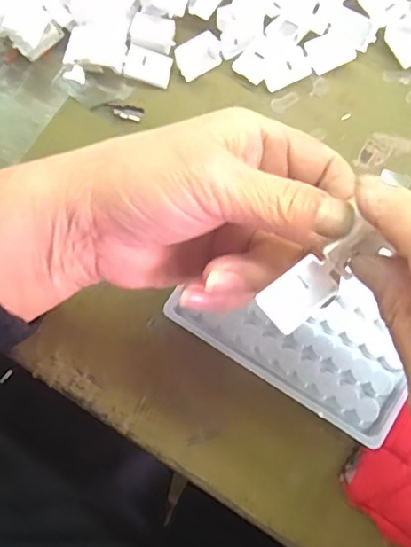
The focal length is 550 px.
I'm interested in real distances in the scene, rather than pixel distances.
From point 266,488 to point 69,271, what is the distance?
15.1 cm

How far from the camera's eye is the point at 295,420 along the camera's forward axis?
28.9 cm

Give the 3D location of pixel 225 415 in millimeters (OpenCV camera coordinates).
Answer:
(11, 73, 287)

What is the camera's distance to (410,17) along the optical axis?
0.32 metres

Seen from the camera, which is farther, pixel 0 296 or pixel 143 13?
pixel 143 13

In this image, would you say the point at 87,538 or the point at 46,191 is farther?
the point at 87,538

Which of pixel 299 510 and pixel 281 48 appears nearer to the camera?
pixel 299 510

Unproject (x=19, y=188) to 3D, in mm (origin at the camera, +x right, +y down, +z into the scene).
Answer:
(-72, -33, 210)

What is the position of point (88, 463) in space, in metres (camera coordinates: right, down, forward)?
(-0.082, 0.133, 0.389)

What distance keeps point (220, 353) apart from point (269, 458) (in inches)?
2.32

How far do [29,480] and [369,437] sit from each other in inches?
9.25

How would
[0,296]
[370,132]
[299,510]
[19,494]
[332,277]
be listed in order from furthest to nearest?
[19,494]
[370,132]
[299,510]
[0,296]
[332,277]

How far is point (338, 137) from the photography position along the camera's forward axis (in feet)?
1.06

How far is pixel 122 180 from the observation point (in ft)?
0.65

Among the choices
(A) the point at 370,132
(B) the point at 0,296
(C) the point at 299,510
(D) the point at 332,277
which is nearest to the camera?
(D) the point at 332,277

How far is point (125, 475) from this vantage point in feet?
1.29

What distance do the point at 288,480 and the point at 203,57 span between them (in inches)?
9.66

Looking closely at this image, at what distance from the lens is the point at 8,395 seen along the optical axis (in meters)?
0.40

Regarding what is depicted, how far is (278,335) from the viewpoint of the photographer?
29.4 cm

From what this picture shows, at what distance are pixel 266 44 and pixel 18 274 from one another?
8.19 inches

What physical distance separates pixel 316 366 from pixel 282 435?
40 mm

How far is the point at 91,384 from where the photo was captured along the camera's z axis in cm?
29.2

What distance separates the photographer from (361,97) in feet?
1.08
